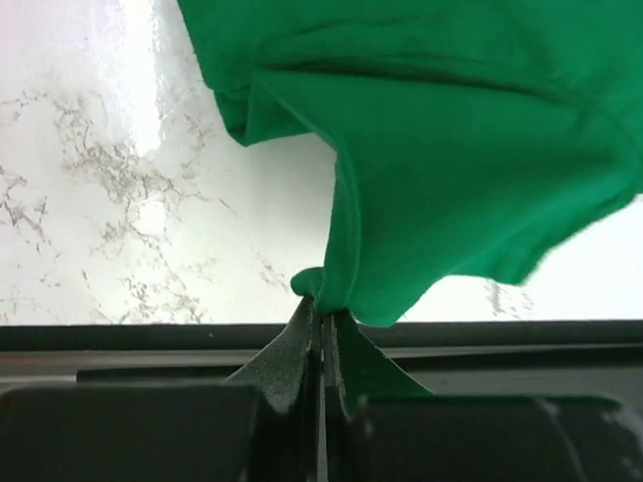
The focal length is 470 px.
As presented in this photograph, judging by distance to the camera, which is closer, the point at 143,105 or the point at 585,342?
the point at 143,105

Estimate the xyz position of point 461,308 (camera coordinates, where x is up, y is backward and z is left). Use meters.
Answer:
(-0.037, -0.248, -0.075)

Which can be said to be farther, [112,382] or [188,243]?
[112,382]

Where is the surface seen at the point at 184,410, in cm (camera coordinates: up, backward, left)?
(-1.2, -3.3, 1.0)

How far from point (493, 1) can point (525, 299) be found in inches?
6.01

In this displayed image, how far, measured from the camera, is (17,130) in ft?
0.573

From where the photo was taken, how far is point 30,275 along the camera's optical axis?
202mm

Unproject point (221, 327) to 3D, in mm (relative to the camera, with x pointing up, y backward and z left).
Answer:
(-43, -231, 50)

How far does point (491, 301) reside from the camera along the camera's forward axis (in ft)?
0.816

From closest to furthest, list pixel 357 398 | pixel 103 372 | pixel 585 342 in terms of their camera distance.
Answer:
pixel 357 398 < pixel 103 372 < pixel 585 342

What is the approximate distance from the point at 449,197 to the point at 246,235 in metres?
0.090

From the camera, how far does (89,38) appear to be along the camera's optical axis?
0.540ft

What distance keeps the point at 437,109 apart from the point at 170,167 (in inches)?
4.35

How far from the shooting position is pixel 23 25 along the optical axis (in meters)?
0.160

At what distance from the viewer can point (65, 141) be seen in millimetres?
179

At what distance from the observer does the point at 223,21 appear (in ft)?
0.535

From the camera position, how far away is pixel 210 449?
0.031 meters

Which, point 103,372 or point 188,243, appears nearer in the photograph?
point 188,243

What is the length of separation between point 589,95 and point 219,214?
168 mm

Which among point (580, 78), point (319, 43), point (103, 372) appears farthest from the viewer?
point (103, 372)

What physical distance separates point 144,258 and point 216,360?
0.068 m

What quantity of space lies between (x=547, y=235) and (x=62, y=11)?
0.722ft

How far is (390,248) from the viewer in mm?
191
